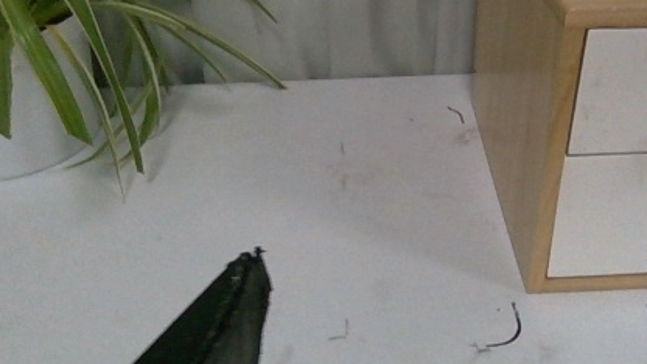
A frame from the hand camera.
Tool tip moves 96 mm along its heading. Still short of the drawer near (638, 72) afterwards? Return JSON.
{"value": true}
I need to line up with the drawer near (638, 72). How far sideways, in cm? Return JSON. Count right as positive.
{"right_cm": 12.7}
